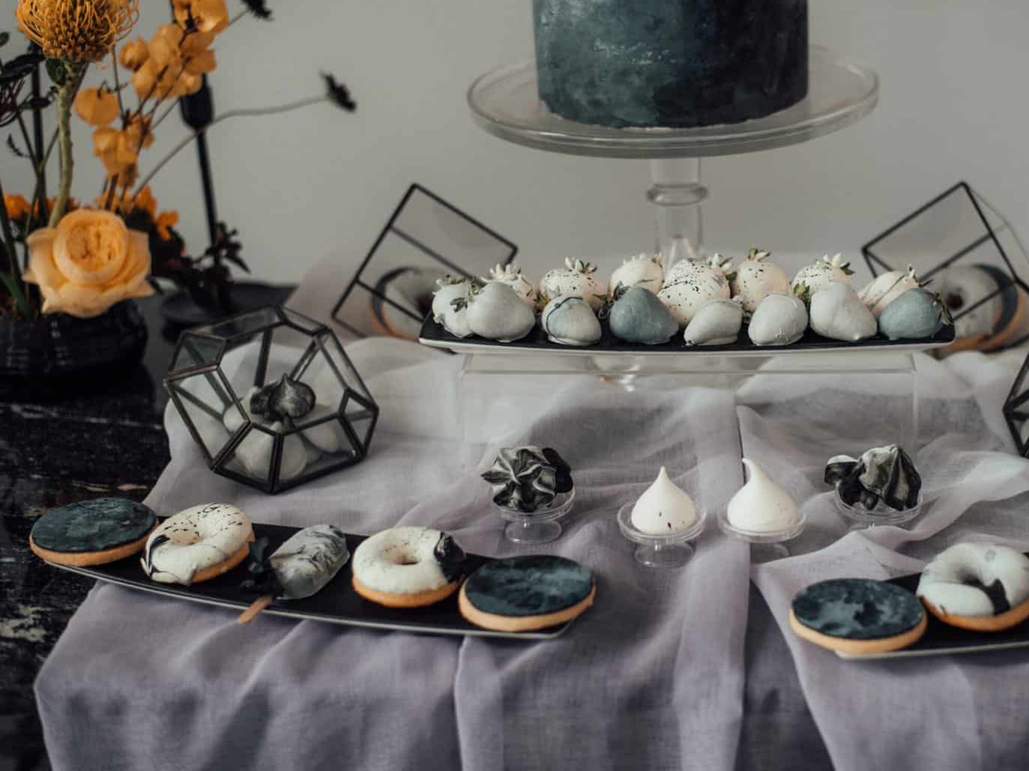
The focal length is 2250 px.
1. what depth is the dark teal cookie located at (857, 608) at
Give it in feet.
4.7
2. Tell me the distance from the camera to the glass cake stand located at (674, 145). Give it in feet.
5.4
3. How far into the scene is the white glazed doughnut located at (979, 587), counting from the camera, in feet?
4.7
4. I'm wondering how far the dark teal cookie located at (857, 608) is from the glass cake stand located at (674, 145). Give it in feet.
1.3
